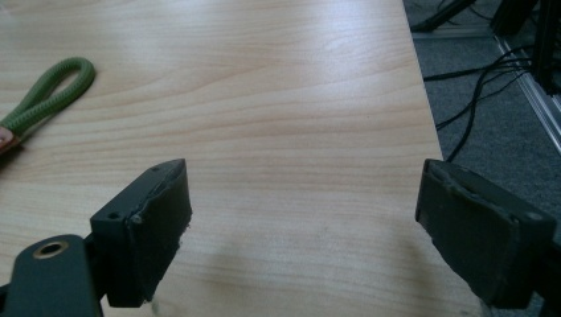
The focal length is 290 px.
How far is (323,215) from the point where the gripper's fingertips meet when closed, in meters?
0.02

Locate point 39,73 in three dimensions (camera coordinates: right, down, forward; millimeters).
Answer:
(-166, -59, 197)

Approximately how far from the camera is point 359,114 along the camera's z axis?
0.14 meters

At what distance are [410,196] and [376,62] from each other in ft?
0.28

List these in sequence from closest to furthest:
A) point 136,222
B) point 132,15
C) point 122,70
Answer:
point 136,222
point 122,70
point 132,15

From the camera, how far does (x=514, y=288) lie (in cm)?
6.2

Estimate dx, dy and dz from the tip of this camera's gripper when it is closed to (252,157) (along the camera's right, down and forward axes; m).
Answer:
(-0.022, -0.007, 0.024)

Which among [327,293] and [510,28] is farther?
[510,28]

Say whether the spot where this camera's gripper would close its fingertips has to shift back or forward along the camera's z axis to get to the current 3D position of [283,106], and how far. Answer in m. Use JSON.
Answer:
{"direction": "forward", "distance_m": 0.042}

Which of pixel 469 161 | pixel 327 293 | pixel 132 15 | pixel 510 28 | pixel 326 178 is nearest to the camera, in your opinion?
pixel 327 293

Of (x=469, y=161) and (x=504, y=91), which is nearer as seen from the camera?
(x=469, y=161)

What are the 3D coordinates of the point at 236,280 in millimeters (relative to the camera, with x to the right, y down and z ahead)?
(-16, 45, 106)

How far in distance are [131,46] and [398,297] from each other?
0.724ft

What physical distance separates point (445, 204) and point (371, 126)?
6.8 centimetres

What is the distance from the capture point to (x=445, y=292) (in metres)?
0.10

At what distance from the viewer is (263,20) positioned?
204mm

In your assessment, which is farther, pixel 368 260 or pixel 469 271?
pixel 368 260

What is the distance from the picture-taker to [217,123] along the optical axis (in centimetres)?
15.2

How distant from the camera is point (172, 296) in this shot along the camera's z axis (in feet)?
0.34

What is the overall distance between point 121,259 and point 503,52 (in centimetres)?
142.9

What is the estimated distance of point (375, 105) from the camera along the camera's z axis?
14.7 cm

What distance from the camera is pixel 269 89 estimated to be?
0.534 feet

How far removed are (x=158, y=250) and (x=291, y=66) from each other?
0.13 meters

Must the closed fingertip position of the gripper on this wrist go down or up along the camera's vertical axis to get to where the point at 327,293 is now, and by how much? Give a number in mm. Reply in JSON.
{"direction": "down", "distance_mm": 41}

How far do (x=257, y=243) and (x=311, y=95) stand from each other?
85 mm

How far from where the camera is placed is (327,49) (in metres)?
0.18

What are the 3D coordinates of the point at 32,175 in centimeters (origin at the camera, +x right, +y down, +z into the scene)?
(-12.6, 0.9, 14.5)
